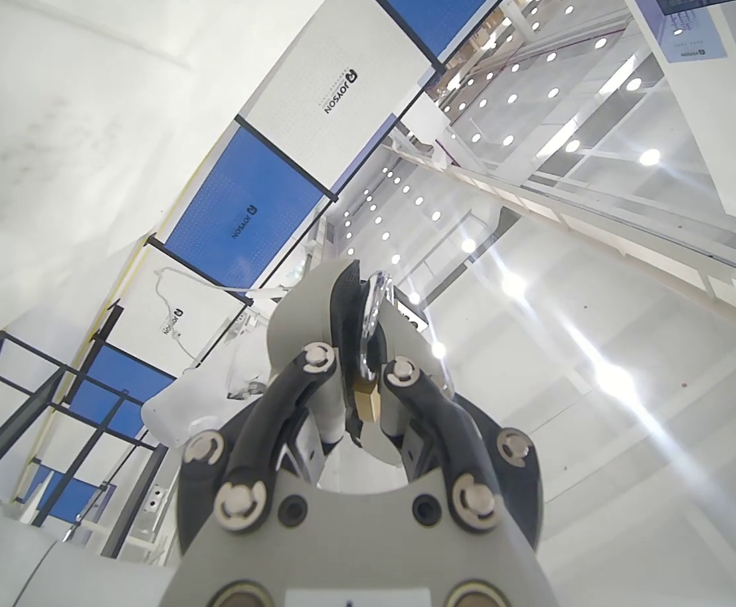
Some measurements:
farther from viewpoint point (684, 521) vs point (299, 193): point (684, 521)
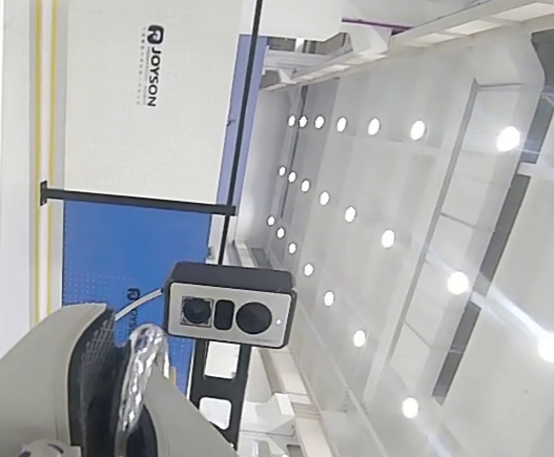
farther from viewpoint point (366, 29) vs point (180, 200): point (366, 29)
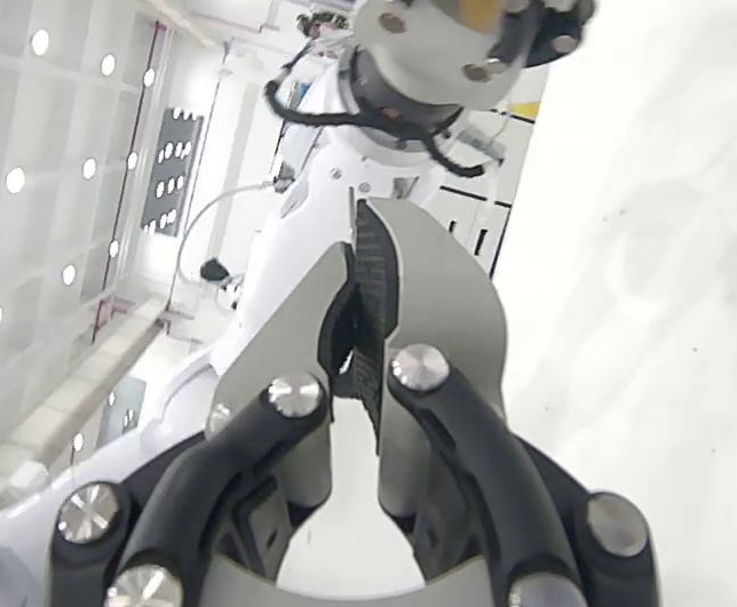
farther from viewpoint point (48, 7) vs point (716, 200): point (48, 7)
